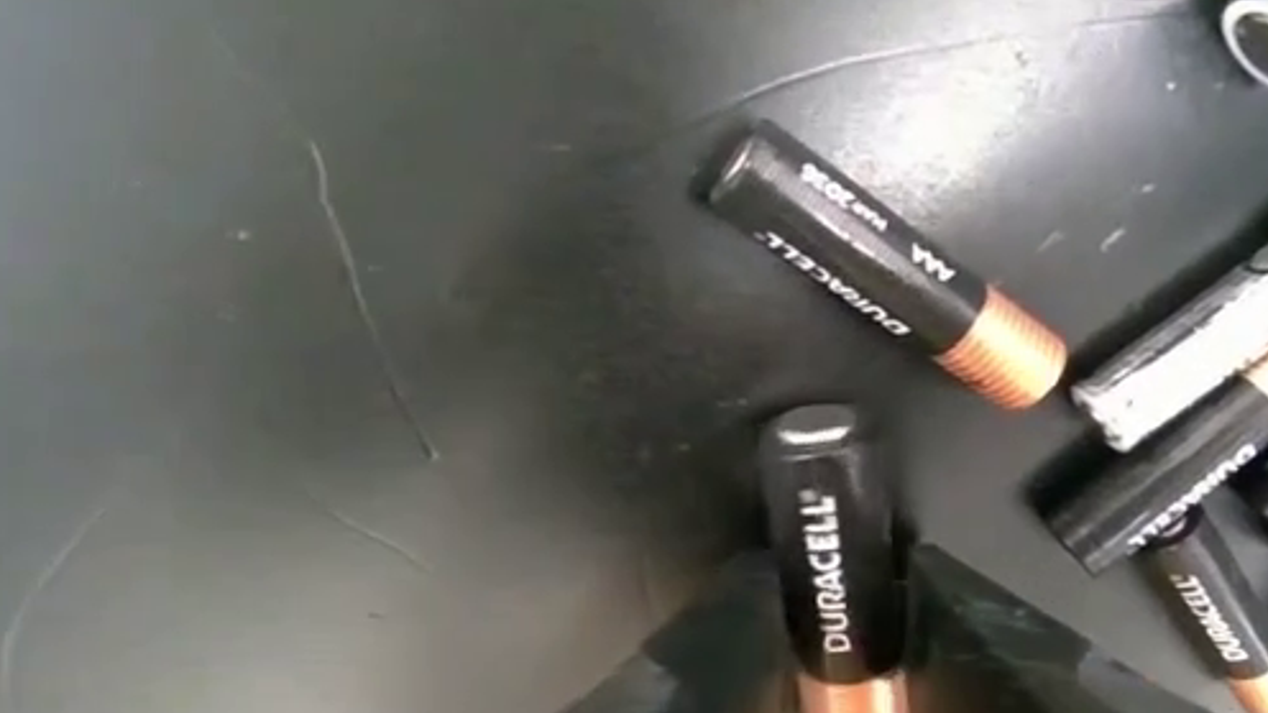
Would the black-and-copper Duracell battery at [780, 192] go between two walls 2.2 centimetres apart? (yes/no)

yes

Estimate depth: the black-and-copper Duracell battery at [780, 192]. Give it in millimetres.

roughly 84 millimetres

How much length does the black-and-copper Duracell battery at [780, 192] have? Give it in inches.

roughly 1.7 inches

